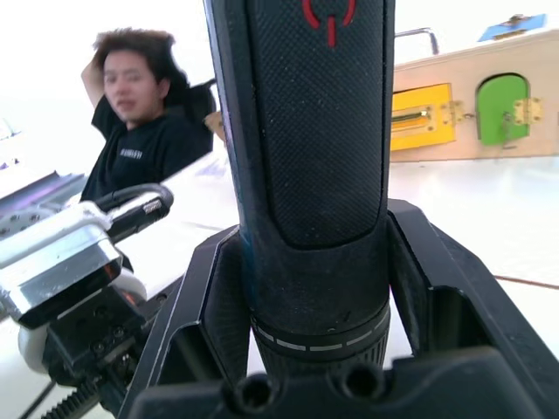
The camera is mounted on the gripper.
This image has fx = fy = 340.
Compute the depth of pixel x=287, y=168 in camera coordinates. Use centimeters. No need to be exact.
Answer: 6 cm
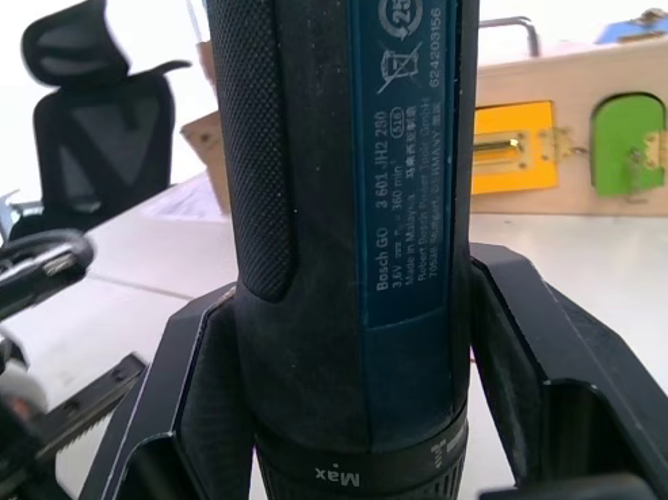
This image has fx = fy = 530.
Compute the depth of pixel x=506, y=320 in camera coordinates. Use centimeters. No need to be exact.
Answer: 7 cm
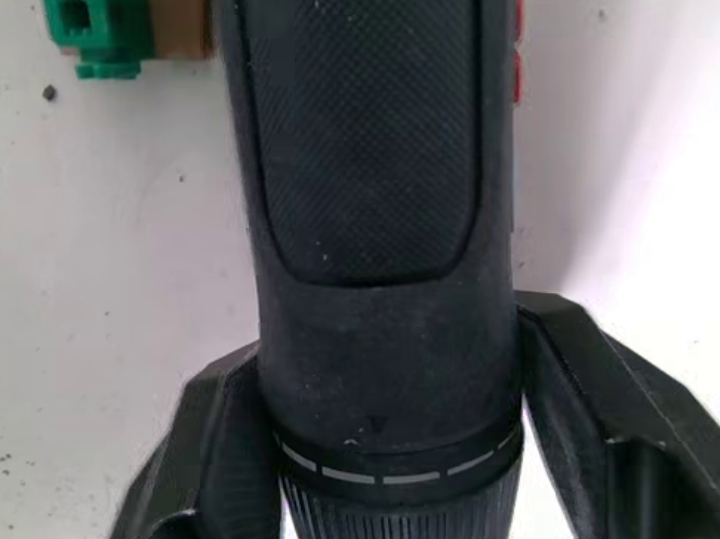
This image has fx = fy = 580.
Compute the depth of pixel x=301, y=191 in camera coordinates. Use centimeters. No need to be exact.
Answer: 7 cm
